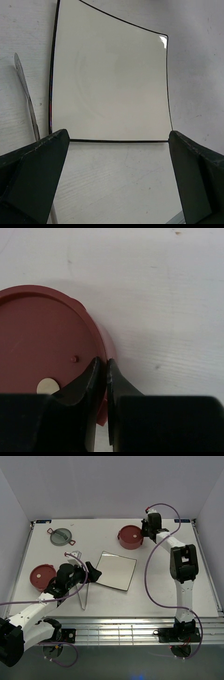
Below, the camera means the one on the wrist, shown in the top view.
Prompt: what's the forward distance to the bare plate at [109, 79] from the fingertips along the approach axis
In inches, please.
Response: Roughly 5.7 inches.

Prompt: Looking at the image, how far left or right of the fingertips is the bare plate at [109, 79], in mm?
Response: 20 millimetres left.

